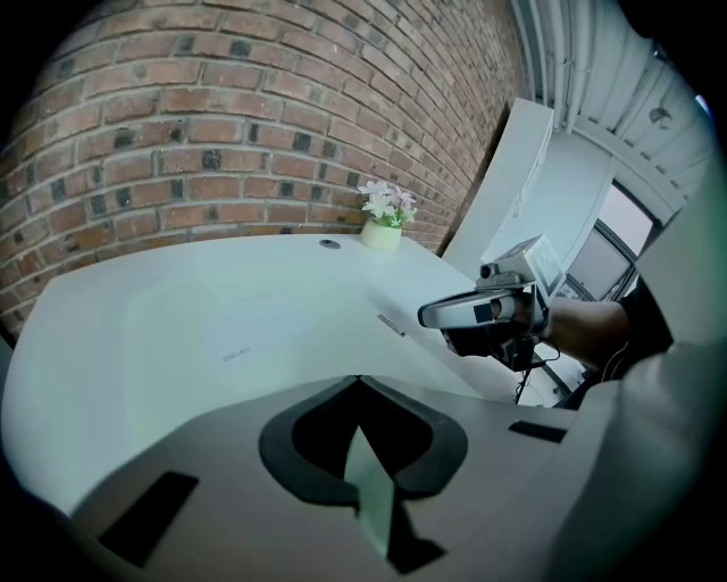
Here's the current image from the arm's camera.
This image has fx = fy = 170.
I need the depth offset of the surface at (479, 237) relative to the surface at (269, 246), please. Use m. Answer: 0.602 metres
Which one is closer up, the surface at (220, 266) or the surface at (243, 305)? Answer: The surface at (243, 305)
Depth estimate for the surface at (320, 335), please. Use m. Answer: 0.221 metres
Where along the depth axis is the surface at (275, 356), counting from the camera in m? Answer: 0.178 metres
How far back from the lens is the surface at (442, 254) in m? Answer: 1.297 metres
I'm wondering how far the surface at (442, 254) is from the surface at (320, 335). Use m. Answer: 1.342 metres
